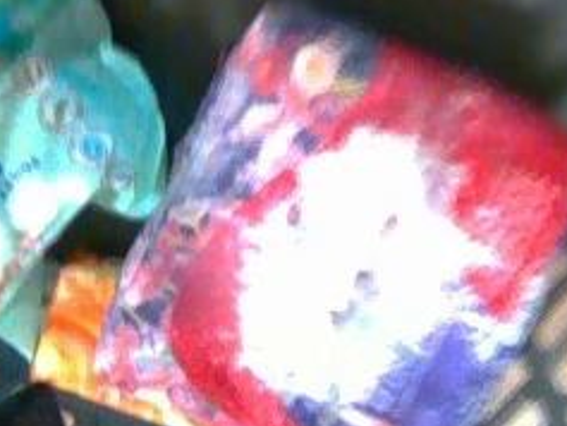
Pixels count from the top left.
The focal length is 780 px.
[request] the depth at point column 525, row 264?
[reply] It's roughly 9.4 in from the lens.
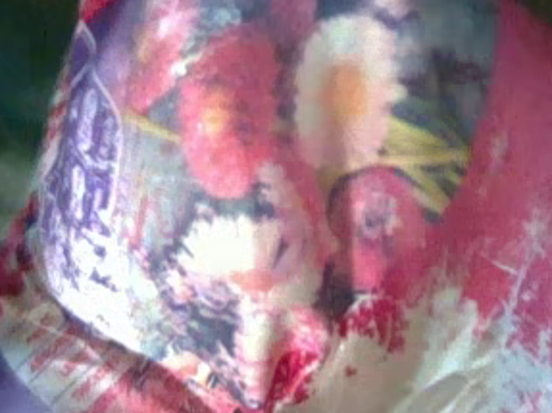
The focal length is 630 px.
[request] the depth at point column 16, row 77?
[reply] It's roughly 5.5 in from the lens.
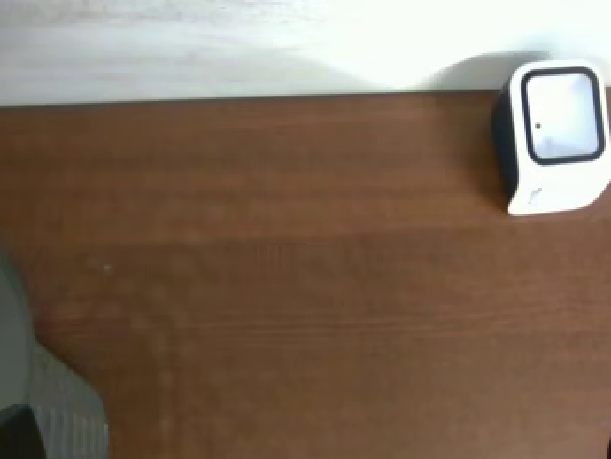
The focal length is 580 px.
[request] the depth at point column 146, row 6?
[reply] It's roughly 18.5 in from the lens.
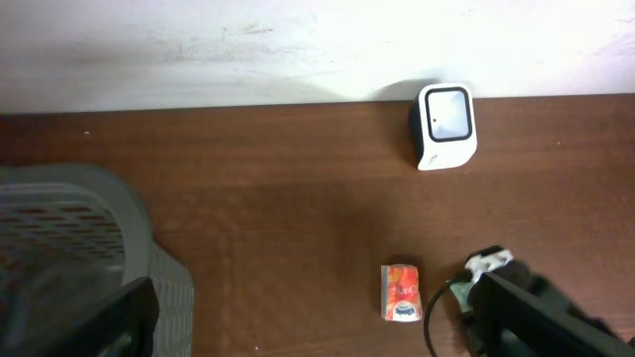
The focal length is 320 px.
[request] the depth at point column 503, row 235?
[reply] It's roughly 20.9 in from the lens.
